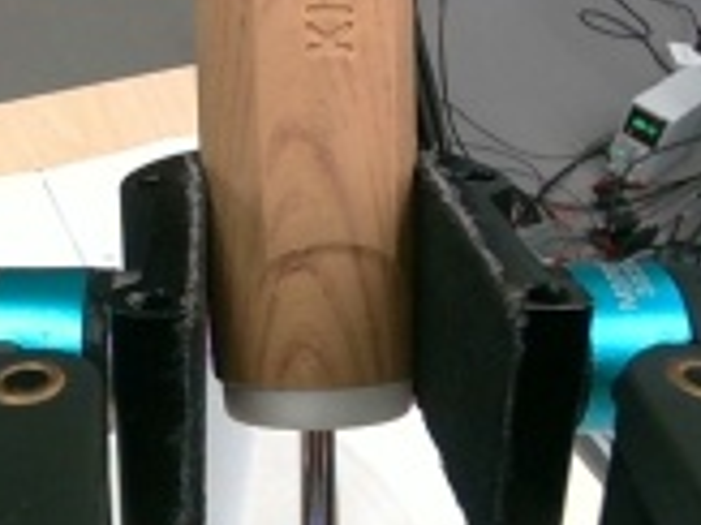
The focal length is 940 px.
From the look of it, the spot at pixel [458, 58] is one hundred ninety-nine centimetres from the camera.
The spot at pixel [608, 118] lies at roughly one hundred ninety-one centimetres from the camera.
The spot at pixel [625, 165] sits one hundred seventy centimetres from the camera.
The distance from the camera to the spot at pixel [2, 10] is one hundred eighty-three centimetres.
From where the picture was taken, the spot at pixel [337, 66] is about eight centimetres away.
The range from the camera to the spot at pixel [144, 32] is one hundred eighty-seven centimetres.
